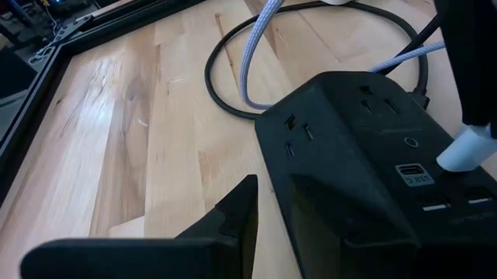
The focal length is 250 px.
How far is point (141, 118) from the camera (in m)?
0.25
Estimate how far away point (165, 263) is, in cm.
3.6
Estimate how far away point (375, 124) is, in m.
0.10
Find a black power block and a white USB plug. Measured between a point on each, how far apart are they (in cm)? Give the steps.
Black power block: at (350, 155), depth ≈ 9.3 cm
White USB plug: at (465, 149), depth ≈ 8.2 cm
Offset in the image plane ≈ 3.4 cm
Depth offset = 9.3 − 8.2 = 1.1 cm
Distance = √(offset in the image plane² + depth offset²) = √(3.4² + 1.1²) = 3.6 cm
